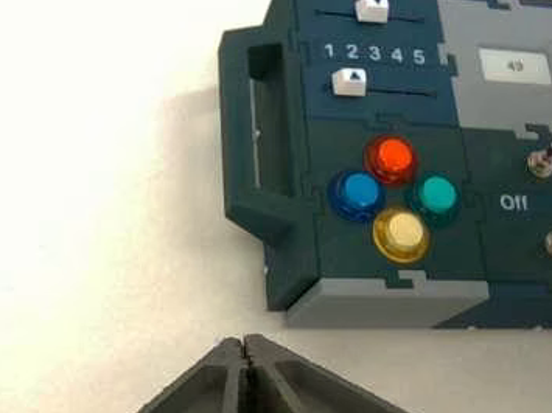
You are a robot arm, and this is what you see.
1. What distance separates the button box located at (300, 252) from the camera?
around 38.6 cm
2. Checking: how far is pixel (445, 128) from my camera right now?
around 44.5 cm
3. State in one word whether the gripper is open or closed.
Closed
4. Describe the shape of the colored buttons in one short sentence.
The colored buttons are round.
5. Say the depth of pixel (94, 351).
around 42.0 cm
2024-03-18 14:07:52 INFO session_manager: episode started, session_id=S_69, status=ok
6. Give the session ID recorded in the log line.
The session ID is S_69.
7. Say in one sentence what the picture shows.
A dark control box with four colored buttons, sliders and switches sits on a pale surface, with the tips of a black gripper at the bottom edge.
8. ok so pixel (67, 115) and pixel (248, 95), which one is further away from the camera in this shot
pixel (67, 115)
